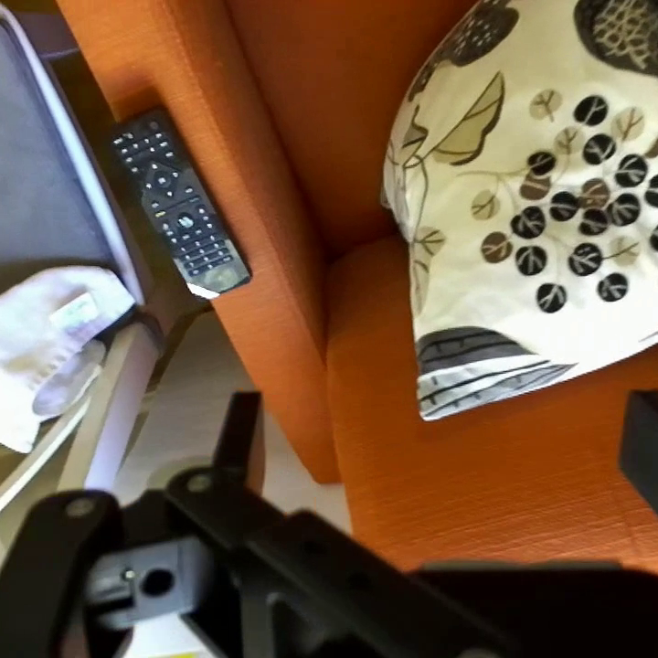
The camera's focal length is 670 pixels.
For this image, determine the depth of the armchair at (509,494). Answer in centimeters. It's 46.5 centimeters away.
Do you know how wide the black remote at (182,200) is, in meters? 0.052 meters wide.
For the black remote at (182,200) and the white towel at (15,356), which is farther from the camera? The more distant is the white towel.
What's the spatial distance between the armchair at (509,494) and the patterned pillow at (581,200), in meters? They're about 0.204 meters apart.
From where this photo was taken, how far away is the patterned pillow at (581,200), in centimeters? Looks like 43.0 centimeters.
